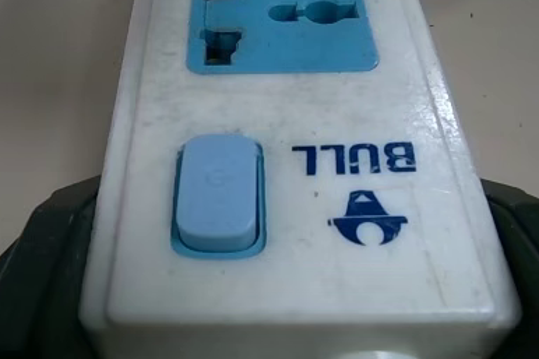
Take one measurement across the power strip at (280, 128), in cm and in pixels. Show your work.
Physical size: about 5.9 cm
Edge pixels: (101, 189), (442, 74)
Size in the image = sqrt((442 - 101)^2 + (189 - 74)^2) = 360 px
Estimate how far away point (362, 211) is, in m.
0.077
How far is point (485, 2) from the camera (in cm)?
15.6
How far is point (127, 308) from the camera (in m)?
0.069
